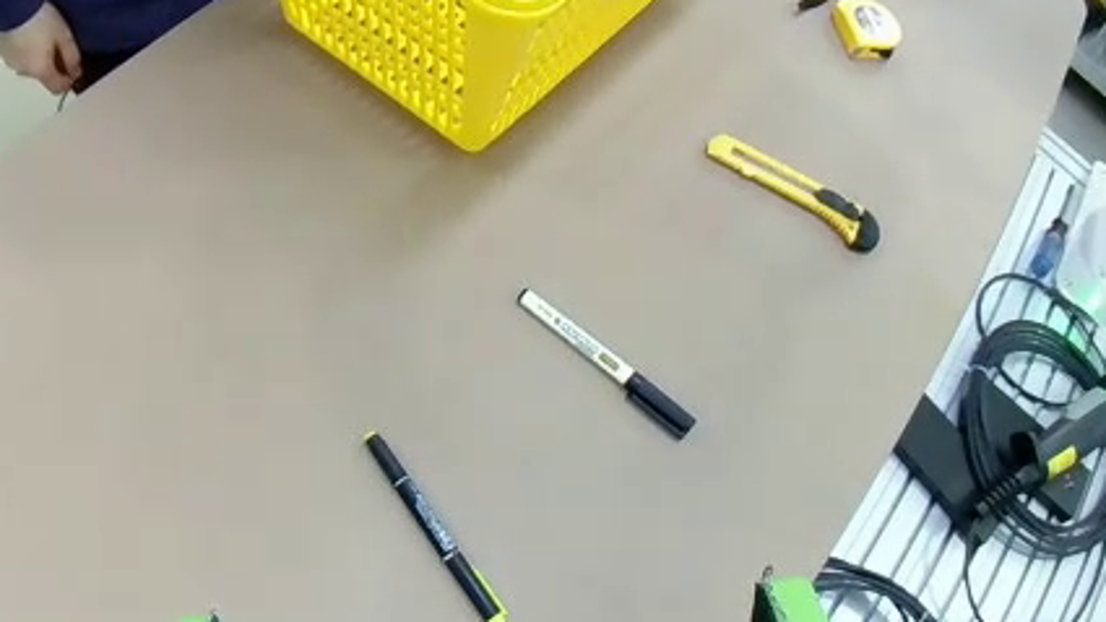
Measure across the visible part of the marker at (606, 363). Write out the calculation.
Physical span ≈ 13.7 cm
Edges: (521, 293), (688, 430)
Apparent span = sqrt((688 - 521)^2 + (430 - 293)^2) = 216 px
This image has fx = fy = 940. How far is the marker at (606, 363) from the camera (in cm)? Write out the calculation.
Depth = focal length * physical span / apparent span = 940 * 13.7 / 216 = 59.6 cm
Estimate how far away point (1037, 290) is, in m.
0.836
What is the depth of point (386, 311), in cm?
59.2
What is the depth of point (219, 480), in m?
0.534
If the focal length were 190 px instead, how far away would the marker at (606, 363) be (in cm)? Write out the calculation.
Depth = focal length * physical span / apparent span = 190 * 13.7 / 216 = 12.1 cm
